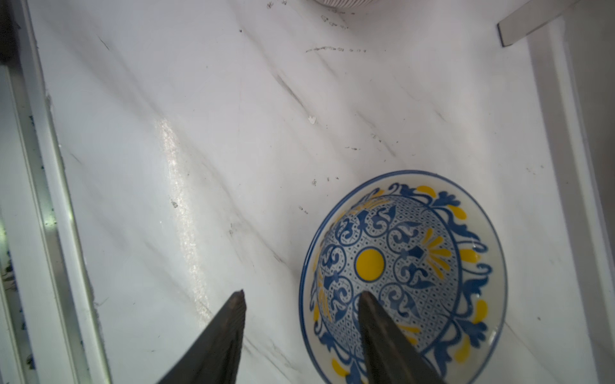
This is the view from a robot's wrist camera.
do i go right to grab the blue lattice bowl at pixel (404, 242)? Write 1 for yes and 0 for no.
1
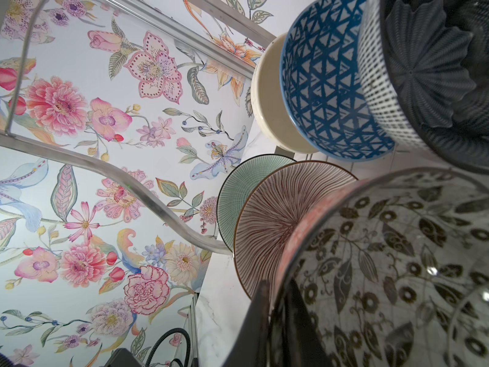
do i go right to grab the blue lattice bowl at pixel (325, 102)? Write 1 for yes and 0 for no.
1
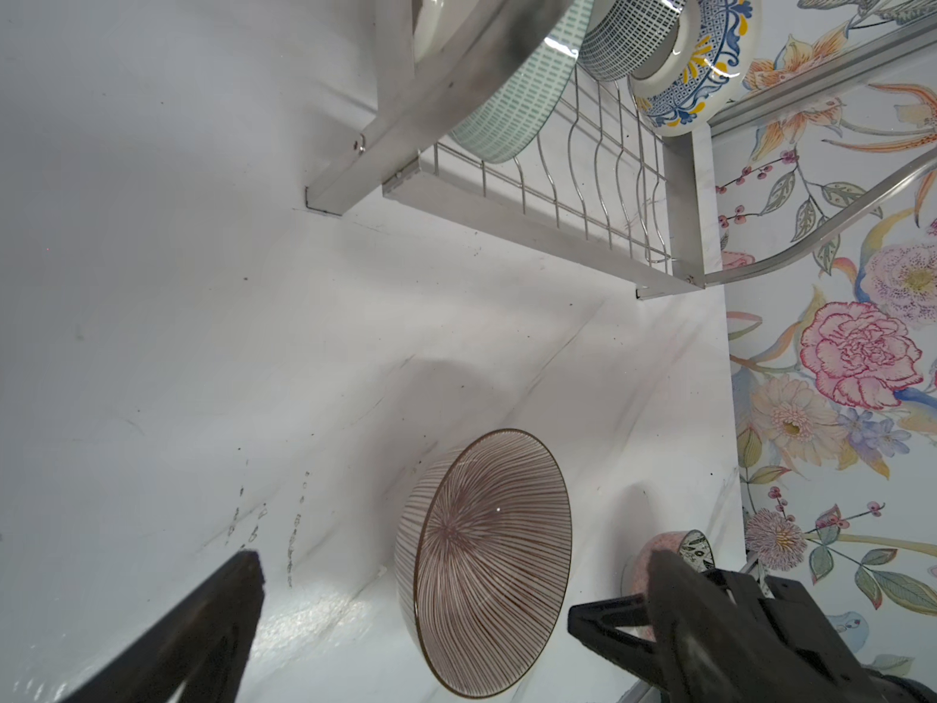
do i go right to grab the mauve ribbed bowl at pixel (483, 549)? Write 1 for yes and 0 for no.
1
